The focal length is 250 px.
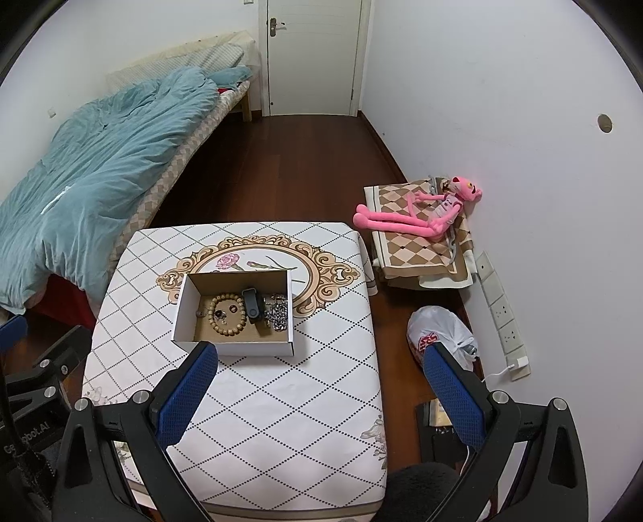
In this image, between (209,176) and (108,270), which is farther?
(209,176)

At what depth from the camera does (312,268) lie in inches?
18.90

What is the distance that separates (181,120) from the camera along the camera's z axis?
0.740 m

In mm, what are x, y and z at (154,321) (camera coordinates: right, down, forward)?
(-314, 92, 390)

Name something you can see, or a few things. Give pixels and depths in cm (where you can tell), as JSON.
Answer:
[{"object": "white plastic bag", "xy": [442, 334], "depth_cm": 70.3}, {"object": "blue duvet", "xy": [88, 160]}, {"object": "pink plush toy", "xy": [418, 217], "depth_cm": 92.3}, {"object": "shallow cardboard box", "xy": [233, 348], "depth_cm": 33.4}, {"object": "wooden bead bracelet", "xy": [225, 313]}, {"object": "silver chain", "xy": [278, 313]}]

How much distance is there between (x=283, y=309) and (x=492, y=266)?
0.696m

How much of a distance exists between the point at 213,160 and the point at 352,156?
100.1cm

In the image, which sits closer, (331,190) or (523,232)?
(523,232)

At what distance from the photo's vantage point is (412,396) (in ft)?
2.422

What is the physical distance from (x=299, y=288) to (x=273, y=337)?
106 millimetres

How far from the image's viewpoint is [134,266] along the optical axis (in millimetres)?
457

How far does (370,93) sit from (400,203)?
150.0 cm

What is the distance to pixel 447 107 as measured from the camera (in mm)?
776

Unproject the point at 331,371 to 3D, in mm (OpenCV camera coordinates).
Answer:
(19, 154, 368)

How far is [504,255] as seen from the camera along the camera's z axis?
62.1 centimetres

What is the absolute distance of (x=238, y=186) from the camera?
135.4 centimetres

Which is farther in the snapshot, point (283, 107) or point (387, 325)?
point (283, 107)

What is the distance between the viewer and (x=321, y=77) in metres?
1.758
